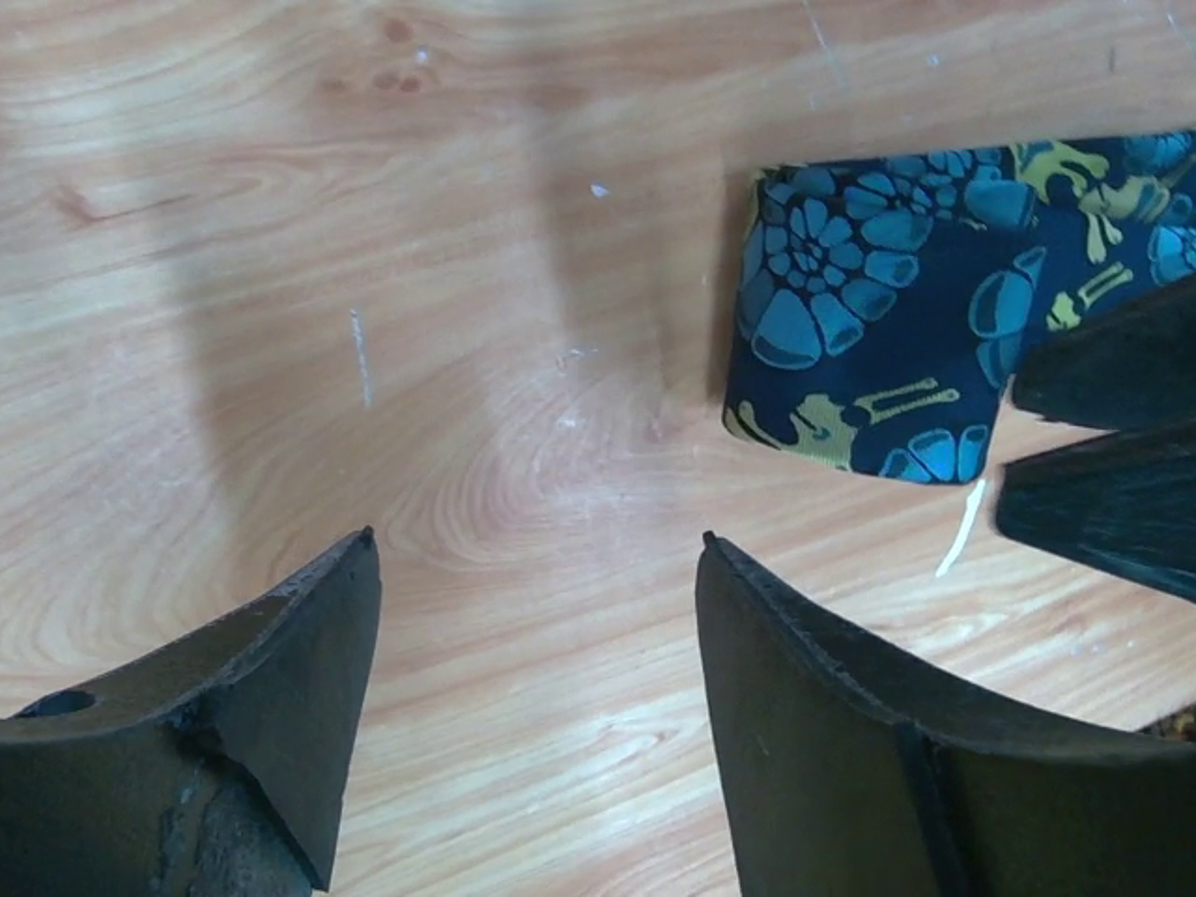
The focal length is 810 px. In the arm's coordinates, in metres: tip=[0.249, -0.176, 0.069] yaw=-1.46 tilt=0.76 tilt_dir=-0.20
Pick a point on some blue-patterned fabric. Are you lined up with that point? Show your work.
Blue-patterned fabric: at (929, 260)
Where the gripper would land if lowered vertically: (470, 483)
Offset right in the picture ≈ 0.086 m
Offset up in the picture ≈ 0.056 m
Picture right, in the arm's axes = (cos(yaw), sin(yaw)) = (cos(-1.46), sin(-1.46)) = (0.111, -0.994)
Picture up, in the arm's axes = (-sin(yaw), cos(yaw)) = (0.994, 0.111)
Move = offset right · picture right + offset up · picture up = 0.086 · (0.111, -0.994) + 0.056 · (0.994, 0.111) = (0.065, -0.079) m
New position = tip + move = (0.249, -0.176) + (0.065, -0.079) = (0.314, -0.255) m
Distance to move = √(0.065² + (-0.079)²) = 0.102 m
Lined up (within 0.02 m)? 0.102 ≥ 0.02, so no
